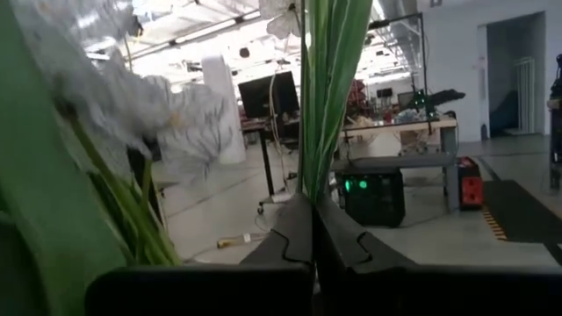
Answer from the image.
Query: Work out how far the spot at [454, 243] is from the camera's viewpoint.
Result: 2084 mm
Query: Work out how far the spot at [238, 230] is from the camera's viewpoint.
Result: 2959 mm
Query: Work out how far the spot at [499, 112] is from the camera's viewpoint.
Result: 4614 mm
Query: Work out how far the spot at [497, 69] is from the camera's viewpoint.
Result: 4469 mm
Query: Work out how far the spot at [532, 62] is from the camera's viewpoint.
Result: 4352 mm
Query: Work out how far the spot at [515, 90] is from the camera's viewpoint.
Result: 4492 mm
